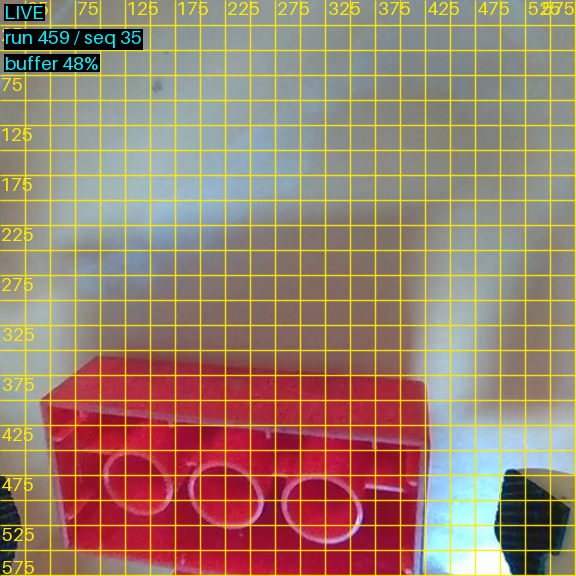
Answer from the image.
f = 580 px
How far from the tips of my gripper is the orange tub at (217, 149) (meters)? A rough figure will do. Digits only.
0.06
